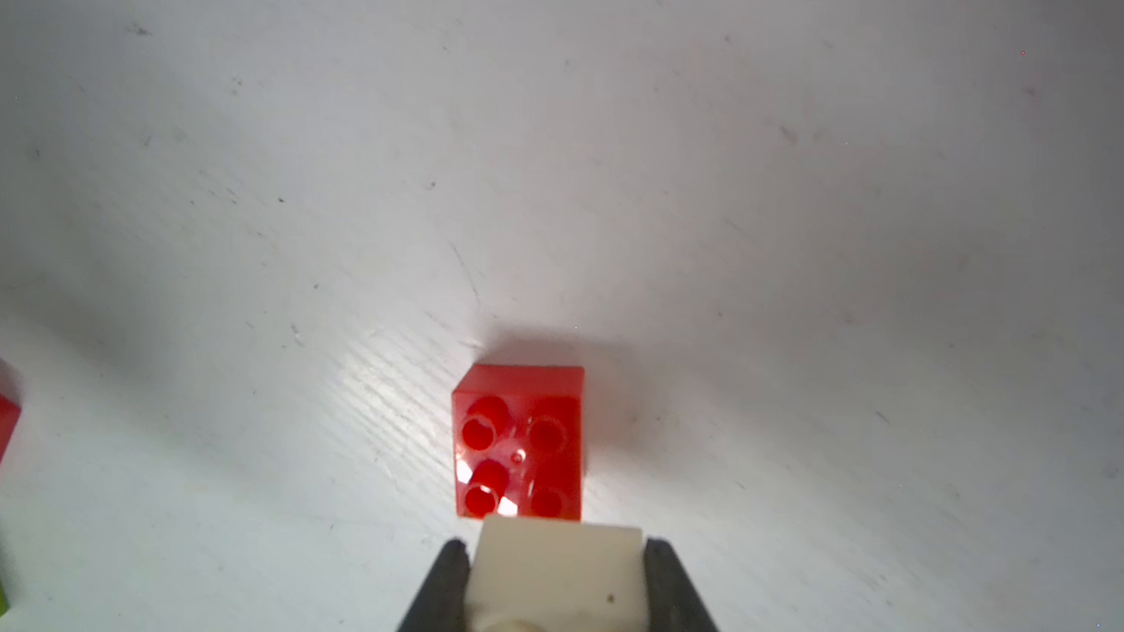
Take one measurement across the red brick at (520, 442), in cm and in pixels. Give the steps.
Actual size ~ 3.1 cm
Opposite edges: (453, 441), (582, 443)
Apparent size = sqrt((582 - 453)**2 + (443 - 441)**2) = 129 px
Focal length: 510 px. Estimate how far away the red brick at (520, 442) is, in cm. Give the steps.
Depth = focal length * actual size / apparent size = 510 * 3.1 / 129 = 12.3 cm
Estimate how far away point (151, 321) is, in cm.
14.2
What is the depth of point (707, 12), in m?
0.118
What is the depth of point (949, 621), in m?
0.139
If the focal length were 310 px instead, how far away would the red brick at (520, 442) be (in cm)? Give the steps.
Depth = focal length * actual size / apparent size = 310 * 3.1 / 129 = 7.4 cm
